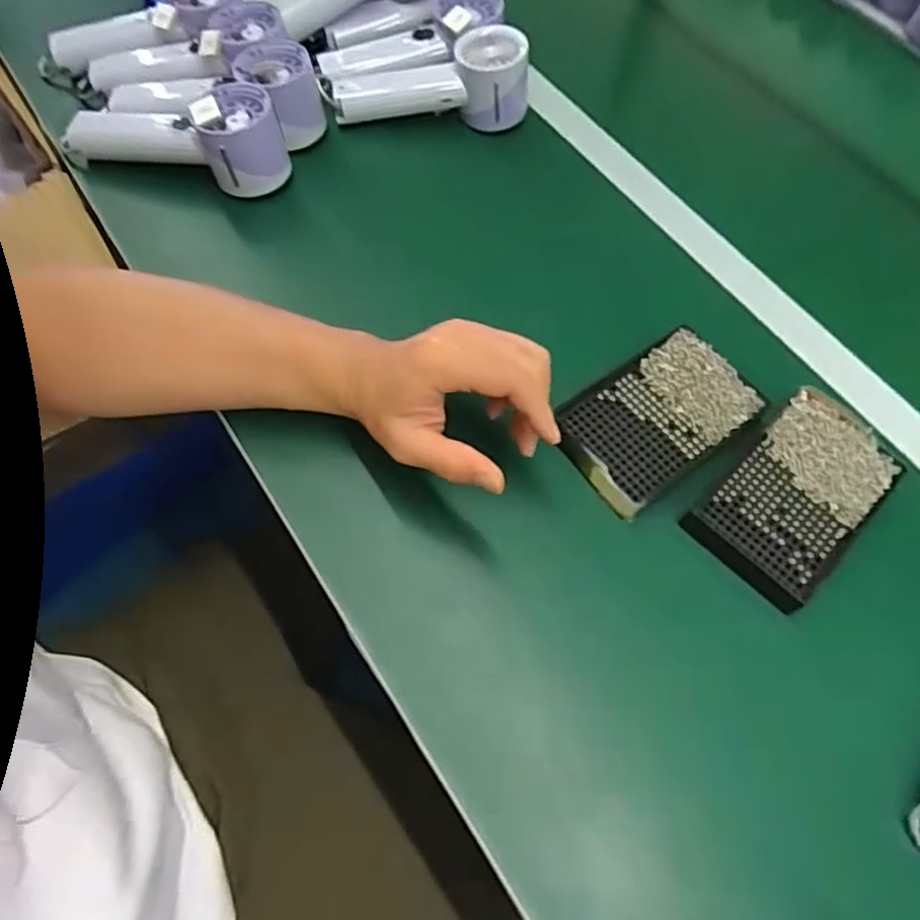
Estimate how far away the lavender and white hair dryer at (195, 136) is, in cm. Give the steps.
Endpoints: (67, 155), (277, 115)
True span: about 17.3 cm
Apparent span = sqrt((277 - 67)^2 + (155 - 115)^2) = 214 px
Focal length: about 670 px
Distance from the camera = focal length * true span / apparent span = 670 * 17.3 / 214 = 54.2 cm
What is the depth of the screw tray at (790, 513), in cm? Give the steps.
Endpoints: (862, 419), (735, 572)
True span: about 13.3 cm
Apparent span = sqrt((862 - 735)^2 + (572 - 419)^2) = 199 px
Distance from the camera = focal length * true span / apparent span = 670 * 13.3 / 199 = 44.8 cm
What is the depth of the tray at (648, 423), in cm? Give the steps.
Endpoints: (583, 477), (725, 357)
True span: about 12.8 cm
Apparent span = sqrt((725 - 583)^2 + (477 - 357)^2) = 186 px
Distance from the camera = focal length * true span / apparent span = 670 * 12.8 / 186 = 46.1 cm
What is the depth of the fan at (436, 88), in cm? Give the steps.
Endpoints: (318, 86), (527, 86)
True span: about 18.7 cm
Apparent span = 527 - 318 = 209 px
Distance from the camera = focal length * true span / apparent span = 670 * 18.7 / 209 = 59.9 cm
